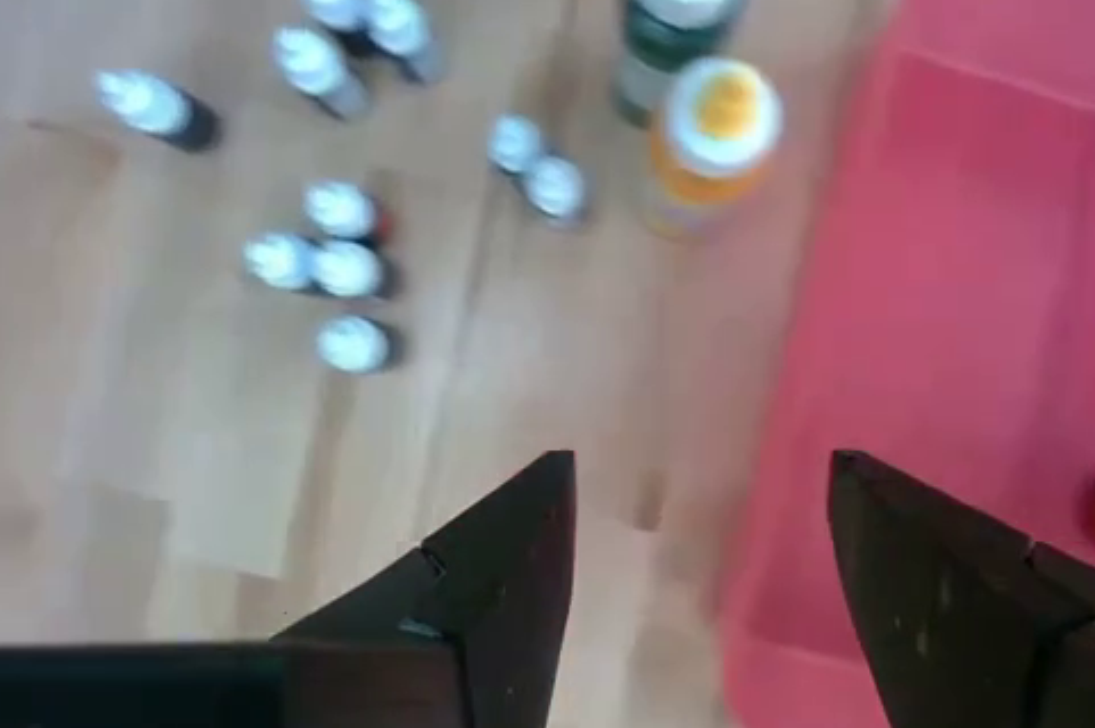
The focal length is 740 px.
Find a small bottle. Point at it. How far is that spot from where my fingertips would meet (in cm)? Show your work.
Where the fingertips would meet: pixel (719, 494), depth ≈ 10.9 cm
Small bottle: pixel (146, 103), depth ≈ 22.8 cm
Forward = object depth − fingertip depth = 22.8 − 10.9 = 11.9 cm
Right of the fingertips ≈ -16.7 cm
Down from the fingertips ≈ -10.1 cm
Straight-line distance = √(forward² + right² + down²) = √(11.9² + (-16.7)² + (-10.1)²) = 22.9 cm
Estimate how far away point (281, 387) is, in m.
0.270
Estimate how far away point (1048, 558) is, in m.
0.073
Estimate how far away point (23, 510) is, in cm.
26.3
